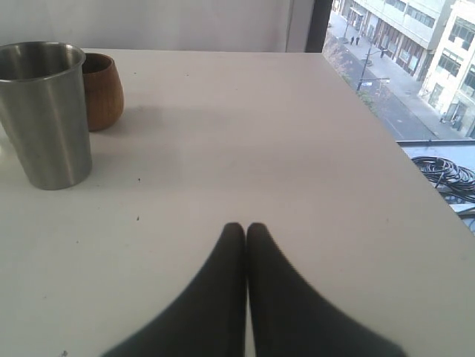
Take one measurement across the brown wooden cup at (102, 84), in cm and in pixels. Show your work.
True size ≈ 9.4 cm
Edge pixels: (99, 53), (107, 127)
Size in the image = √((107 - 99)² + (127 - 53)²) = 74 px
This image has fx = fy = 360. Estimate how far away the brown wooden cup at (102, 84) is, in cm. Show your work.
Depth = focal length · true size / size in the image = 360 · 9.4 / 74 = 45.7 cm
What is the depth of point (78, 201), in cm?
38.0
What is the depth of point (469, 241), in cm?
37.7
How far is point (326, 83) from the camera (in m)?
0.69
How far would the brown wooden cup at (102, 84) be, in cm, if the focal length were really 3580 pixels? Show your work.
Depth = focal length · true size / size in the image = 3580 · 9.4 / 74 = 454.8 cm
